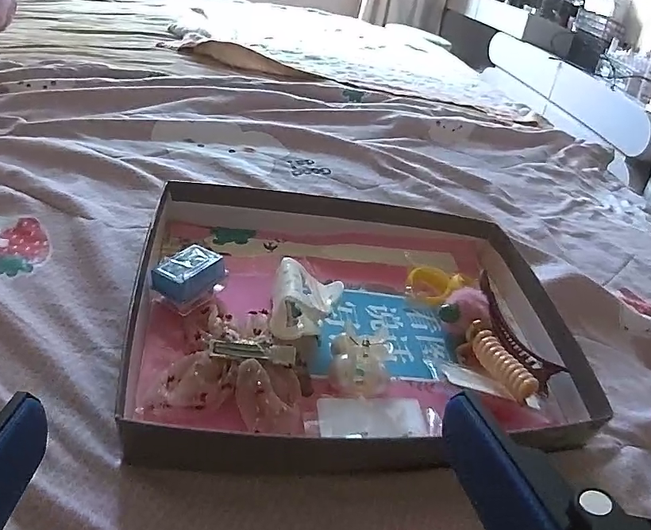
Need depth of the spot at <360, 320> from the camera.
about 34.1 centimetres
Need depth of the spot at <498, 49> from the camera.
about 215.9 centimetres
Need depth of the spot at <227, 404> from the camera.
about 24.5 centimetres
Need depth of the spot at <575, 218> from the camera.
about 59.3 centimetres
Need depth of the spot at <270, 95> from the camera.
about 64.3 centimetres
Need depth of the spot at <466, 152> from the camera.
about 67.9 centimetres
